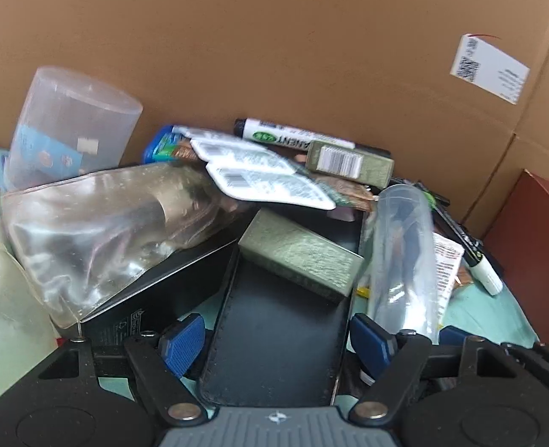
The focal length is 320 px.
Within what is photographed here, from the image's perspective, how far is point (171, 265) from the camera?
137 millimetres

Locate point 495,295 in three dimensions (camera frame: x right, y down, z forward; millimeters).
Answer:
(209, 64, 239)

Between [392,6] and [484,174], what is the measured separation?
184 millimetres

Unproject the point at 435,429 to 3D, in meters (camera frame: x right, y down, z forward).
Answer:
(0.033, 0.041, 0.048)

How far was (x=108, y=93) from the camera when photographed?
0.191m

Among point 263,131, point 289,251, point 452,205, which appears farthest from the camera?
point 452,205

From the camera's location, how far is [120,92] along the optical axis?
0.210m

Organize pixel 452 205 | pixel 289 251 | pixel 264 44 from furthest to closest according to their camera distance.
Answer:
pixel 452 205, pixel 264 44, pixel 289 251

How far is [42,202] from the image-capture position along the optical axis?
0.335 feet

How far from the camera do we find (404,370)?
0.237 feet

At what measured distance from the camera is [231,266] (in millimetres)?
173

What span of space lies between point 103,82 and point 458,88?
28.6 cm

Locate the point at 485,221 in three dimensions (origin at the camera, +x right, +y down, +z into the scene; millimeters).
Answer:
(238, -6, 299)

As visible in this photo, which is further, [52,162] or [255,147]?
[255,147]

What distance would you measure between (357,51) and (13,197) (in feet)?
0.744

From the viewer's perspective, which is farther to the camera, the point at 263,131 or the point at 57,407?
the point at 263,131

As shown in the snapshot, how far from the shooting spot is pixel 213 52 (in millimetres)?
203

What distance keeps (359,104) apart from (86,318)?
227mm

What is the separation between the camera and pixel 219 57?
0.674 feet

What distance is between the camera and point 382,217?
0.694 feet

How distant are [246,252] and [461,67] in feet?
0.717

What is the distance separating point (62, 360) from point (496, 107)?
12.98 inches
